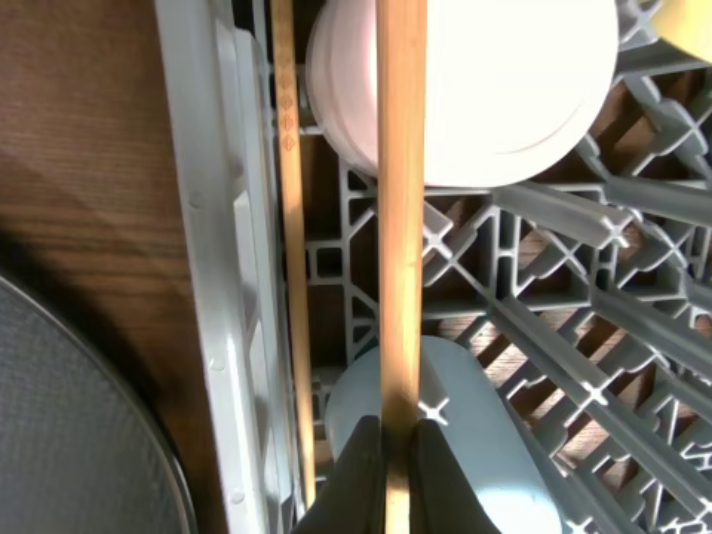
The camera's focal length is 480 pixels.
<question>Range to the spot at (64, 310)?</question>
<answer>Maybe 215 millimetres.</answer>
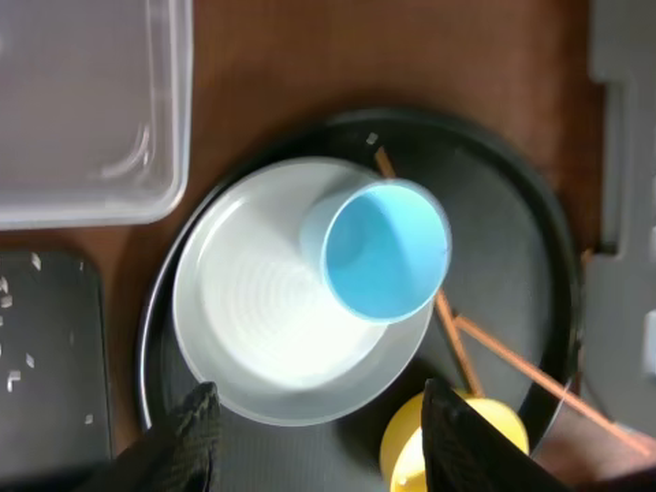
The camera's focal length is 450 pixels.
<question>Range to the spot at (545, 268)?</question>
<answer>Maybe 393 millimetres.</answer>
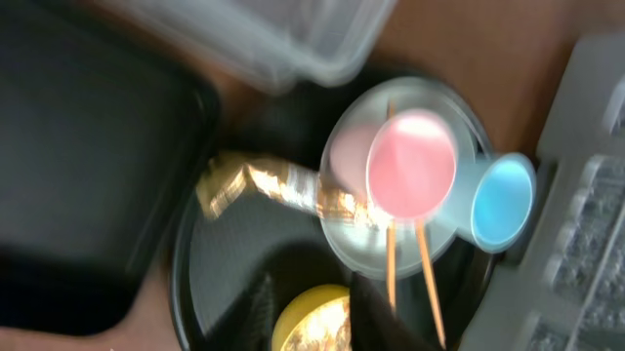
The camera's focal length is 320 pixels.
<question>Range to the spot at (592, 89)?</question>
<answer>Maybe 384 millimetres.</answer>
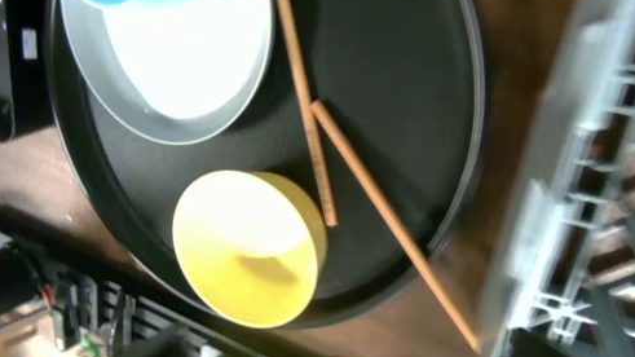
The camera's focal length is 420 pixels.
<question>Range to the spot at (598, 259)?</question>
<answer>Maybe 252 millimetres.</answer>
